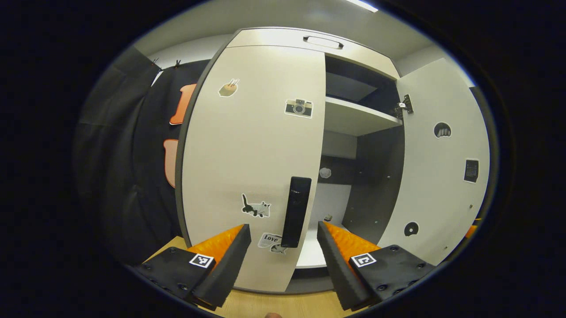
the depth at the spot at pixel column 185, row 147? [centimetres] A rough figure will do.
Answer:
Depth: 23 cm.
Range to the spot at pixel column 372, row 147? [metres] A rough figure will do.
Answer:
Depth: 0.43 m.
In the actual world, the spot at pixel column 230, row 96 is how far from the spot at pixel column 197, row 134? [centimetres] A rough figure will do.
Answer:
It's about 10 cm.
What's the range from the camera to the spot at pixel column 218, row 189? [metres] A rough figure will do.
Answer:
Somewhere near 0.24 m.
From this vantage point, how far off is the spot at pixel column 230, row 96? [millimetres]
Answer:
Depth: 228 mm.
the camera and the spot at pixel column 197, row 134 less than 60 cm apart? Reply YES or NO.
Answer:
YES
